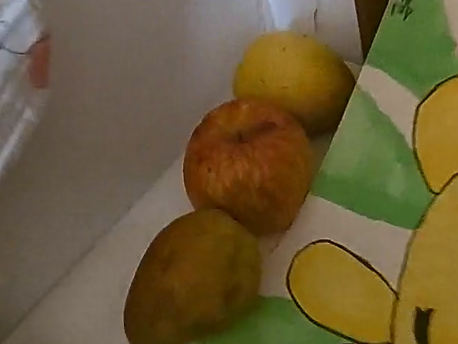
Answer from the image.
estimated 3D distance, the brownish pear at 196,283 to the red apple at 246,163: 62 mm
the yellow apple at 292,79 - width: 62 mm
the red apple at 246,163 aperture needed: 63 mm
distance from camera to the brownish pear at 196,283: 243 mm
